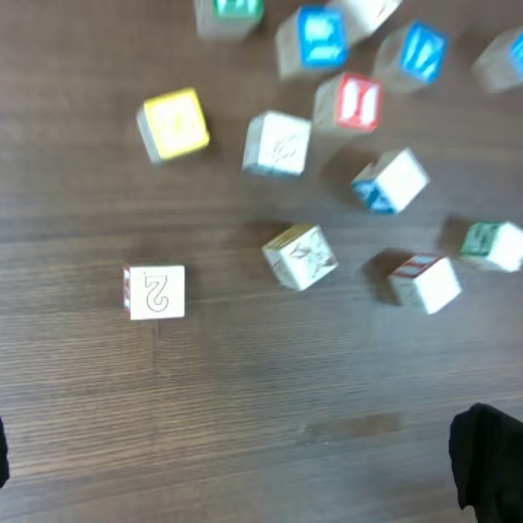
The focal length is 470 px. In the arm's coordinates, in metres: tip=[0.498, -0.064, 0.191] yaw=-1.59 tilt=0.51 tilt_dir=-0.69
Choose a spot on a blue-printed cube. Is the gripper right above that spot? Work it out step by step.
Blue-printed cube: pixel (411, 53)
Going straight down, the gripper lands at: (133, 303)
Error right in the image ≈ 0.173 m
Error up in the image ≈ 0.155 m
Image right, in the arm's axes = (cos(yaw), sin(yaw)) = (cos(-1.59), sin(-1.59)) = (-0.019, -1.000)
Image up, in the arm's axes = (-sin(yaw), cos(yaw)) = (1.000, -0.019)
Move = error right × image right + error up × image up = 0.173 × (-0.019, -1.000) + 0.155 × (1.000, -0.019) = (0.152, -0.176) m
Target = tip + move = (0.498, -0.064) + (0.152, -0.176) = (0.650, -0.240) m
Length of the move = √(0.152² + (-0.176)²) = 0.233 m
Lined up (within 0.02 m)? 0.233 ≥ 0.02, so no
